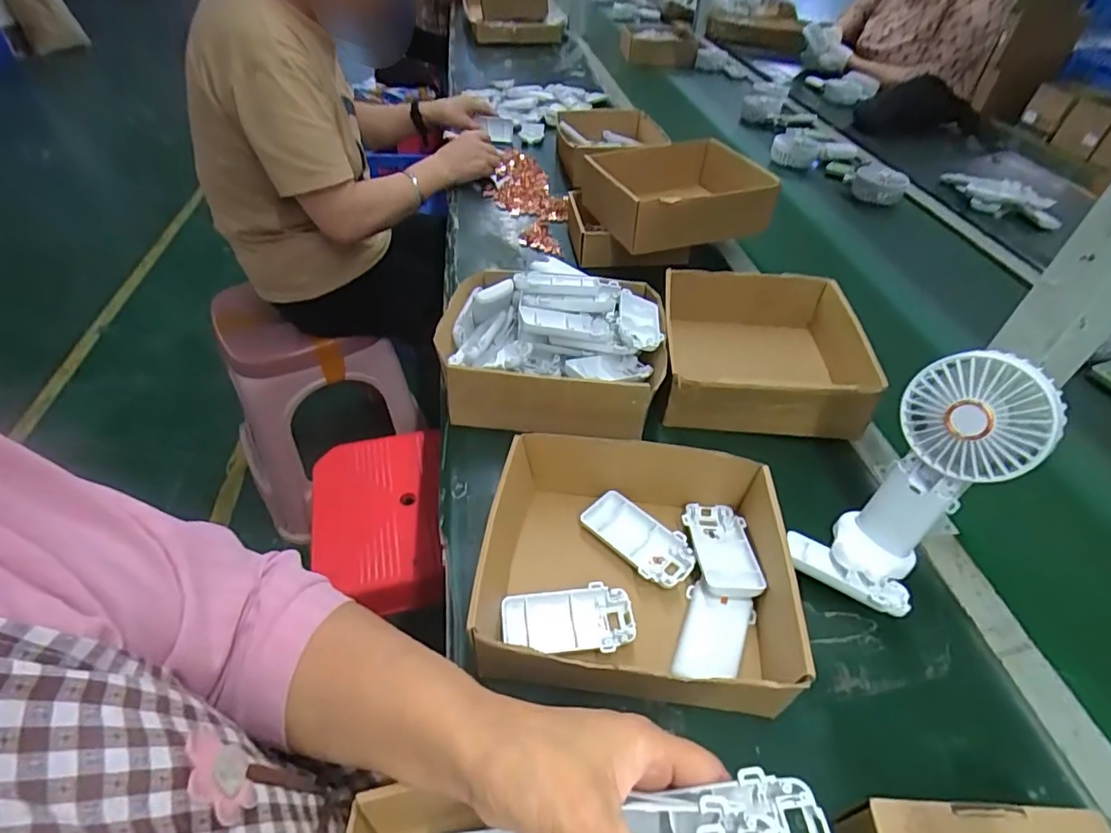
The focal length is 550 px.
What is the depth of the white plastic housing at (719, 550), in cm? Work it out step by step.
Edges: (708, 506), (740, 598)
Physical size ≈ 8.0 cm
Size in the image = √((740 - 708)² + (598 - 506)²) = 97 px
Distance from the camera = focal length × physical size / size in the image = 550 × 8.0 / 97 = 45.4 cm
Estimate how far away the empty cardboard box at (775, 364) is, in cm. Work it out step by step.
Edges: (670, 382), (888, 382)
Physical size ≈ 24.1 cm
Size in the image = 888 - 670 = 218 px
Distance from the camera = focal length × physical size / size in the image = 550 × 24.1 / 218 = 60.8 cm
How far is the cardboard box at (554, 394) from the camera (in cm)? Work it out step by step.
Edges: (436, 350), (667, 350)
Physical size ≈ 24.8 cm
Size in the image = 667 - 436 = 231 px
Distance from the camera = focal length × physical size / size in the image = 550 × 24.8 / 231 = 59.0 cm
